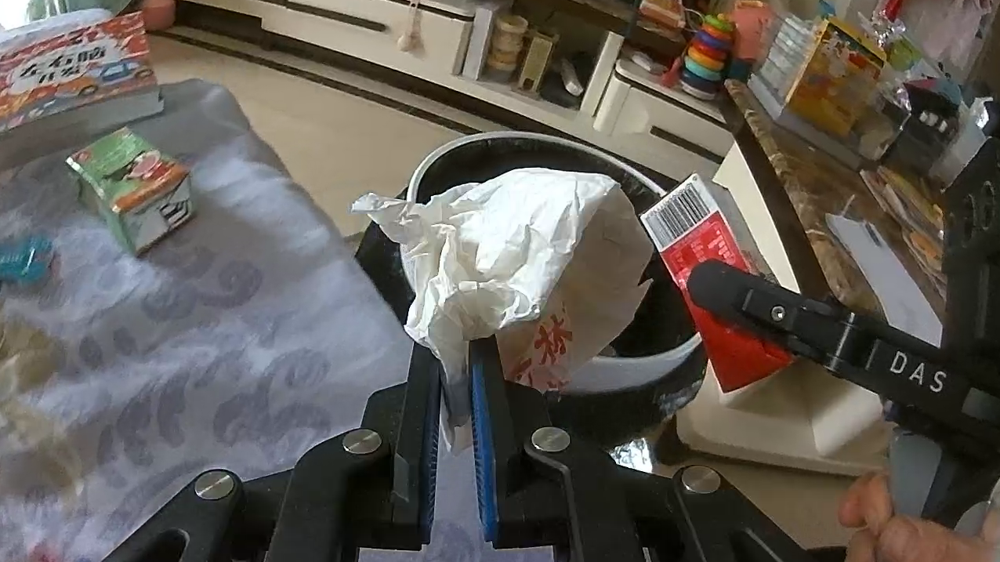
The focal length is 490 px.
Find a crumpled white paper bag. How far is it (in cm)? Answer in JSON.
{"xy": [518, 252], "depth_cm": 11.6}
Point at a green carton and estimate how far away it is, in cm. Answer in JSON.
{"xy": [134, 190], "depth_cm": 20.1}
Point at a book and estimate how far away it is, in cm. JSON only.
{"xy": [63, 80], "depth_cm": 25.7}
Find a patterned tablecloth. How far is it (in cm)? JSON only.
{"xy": [134, 354], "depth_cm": 16.8}
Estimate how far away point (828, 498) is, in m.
0.595
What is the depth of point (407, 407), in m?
0.089
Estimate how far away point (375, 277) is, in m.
0.230
